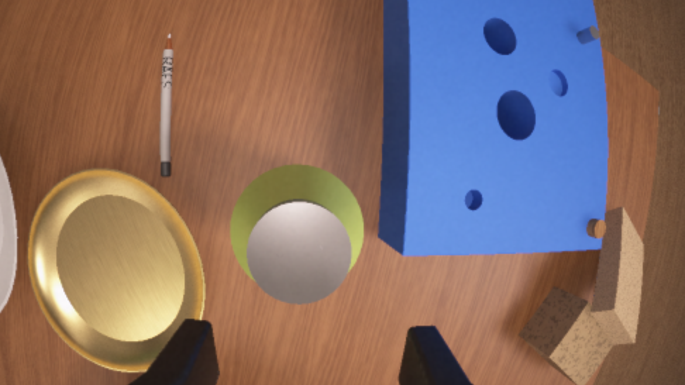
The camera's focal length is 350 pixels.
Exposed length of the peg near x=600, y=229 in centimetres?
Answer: 0.8 cm
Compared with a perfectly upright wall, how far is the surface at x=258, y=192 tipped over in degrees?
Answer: 28°
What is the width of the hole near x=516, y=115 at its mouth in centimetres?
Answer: 2.9 cm
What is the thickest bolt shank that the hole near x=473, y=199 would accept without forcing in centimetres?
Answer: 1.1 cm
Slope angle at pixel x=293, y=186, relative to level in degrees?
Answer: 62°
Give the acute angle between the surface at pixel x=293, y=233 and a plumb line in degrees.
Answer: 90°
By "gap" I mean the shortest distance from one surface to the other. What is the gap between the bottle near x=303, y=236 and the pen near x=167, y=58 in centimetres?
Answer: 5.7 cm
